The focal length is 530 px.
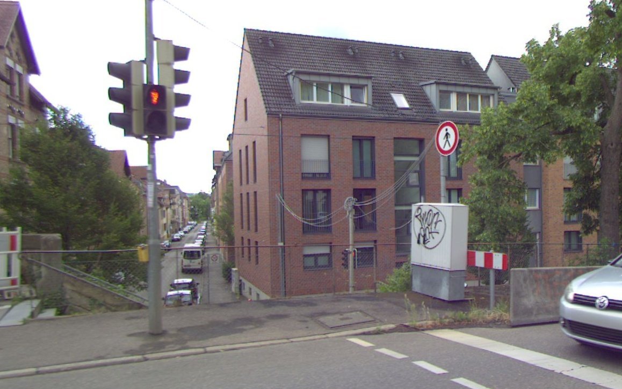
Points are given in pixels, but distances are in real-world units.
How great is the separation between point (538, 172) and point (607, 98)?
19.8m

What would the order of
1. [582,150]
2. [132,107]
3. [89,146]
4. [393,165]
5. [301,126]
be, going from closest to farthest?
1. [132,107]
2. [89,146]
3. [582,150]
4. [301,126]
5. [393,165]

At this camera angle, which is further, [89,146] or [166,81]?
[89,146]

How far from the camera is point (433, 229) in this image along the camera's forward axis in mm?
9075

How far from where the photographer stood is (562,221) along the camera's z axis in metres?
33.1

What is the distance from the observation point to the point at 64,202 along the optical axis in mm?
12958

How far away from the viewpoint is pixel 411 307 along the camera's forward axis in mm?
7450

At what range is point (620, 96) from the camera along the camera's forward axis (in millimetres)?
13746

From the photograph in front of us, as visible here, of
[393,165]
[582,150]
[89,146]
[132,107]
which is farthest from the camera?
[393,165]

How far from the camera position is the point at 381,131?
29422 mm

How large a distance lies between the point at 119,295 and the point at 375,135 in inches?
846

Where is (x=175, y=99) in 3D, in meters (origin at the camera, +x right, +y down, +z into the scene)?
(-1.72, -1.17, 7.06)

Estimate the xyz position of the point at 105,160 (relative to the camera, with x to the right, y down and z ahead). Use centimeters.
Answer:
(-518, -81, 1415)

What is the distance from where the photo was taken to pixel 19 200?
1314 centimetres

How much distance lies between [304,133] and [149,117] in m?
21.8

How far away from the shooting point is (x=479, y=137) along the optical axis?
13956 mm

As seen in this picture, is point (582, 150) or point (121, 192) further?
point (582, 150)

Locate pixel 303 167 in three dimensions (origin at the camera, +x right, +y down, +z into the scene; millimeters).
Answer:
(-354, -1346, 28320)

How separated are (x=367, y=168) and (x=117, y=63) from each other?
76.8ft

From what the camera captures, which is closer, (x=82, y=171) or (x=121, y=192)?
(x=82, y=171)

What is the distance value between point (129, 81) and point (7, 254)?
452cm

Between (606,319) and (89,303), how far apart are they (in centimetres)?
800

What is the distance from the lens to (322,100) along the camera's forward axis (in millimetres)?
29150
